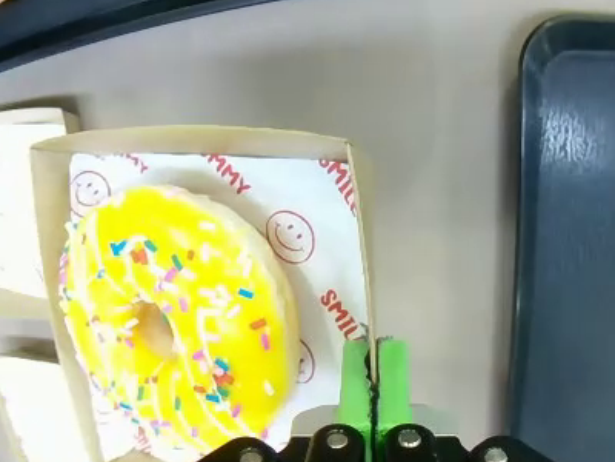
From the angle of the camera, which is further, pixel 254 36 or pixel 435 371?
pixel 435 371

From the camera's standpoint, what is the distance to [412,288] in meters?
0.36

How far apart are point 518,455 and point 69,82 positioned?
357mm

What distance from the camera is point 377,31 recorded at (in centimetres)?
31.2

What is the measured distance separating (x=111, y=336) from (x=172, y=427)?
0.04m

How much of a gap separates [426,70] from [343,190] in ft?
0.62

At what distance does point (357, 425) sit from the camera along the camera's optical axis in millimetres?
111

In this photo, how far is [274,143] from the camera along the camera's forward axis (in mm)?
155

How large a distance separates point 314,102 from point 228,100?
54 mm

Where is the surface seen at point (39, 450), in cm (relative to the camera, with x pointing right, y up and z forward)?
(-24.6, -19.6, 44.0)

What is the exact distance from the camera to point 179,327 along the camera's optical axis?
0.17m

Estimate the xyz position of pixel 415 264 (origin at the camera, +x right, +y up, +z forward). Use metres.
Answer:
(0.069, -0.021, 0.350)

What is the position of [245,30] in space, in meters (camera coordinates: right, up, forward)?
(-0.039, 0.121, 0.324)

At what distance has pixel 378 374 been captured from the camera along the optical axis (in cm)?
12.8

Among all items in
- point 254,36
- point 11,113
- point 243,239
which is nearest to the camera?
point 243,239

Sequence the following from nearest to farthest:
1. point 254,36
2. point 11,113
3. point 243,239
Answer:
point 243,239, point 254,36, point 11,113

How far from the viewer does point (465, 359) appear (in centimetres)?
36.6

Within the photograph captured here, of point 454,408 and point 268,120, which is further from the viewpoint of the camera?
point 454,408

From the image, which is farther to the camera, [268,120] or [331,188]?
[268,120]

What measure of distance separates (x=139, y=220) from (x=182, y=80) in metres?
0.20

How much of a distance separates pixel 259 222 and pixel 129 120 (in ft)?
0.74

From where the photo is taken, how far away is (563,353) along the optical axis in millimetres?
348

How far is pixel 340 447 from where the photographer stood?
9.9 centimetres
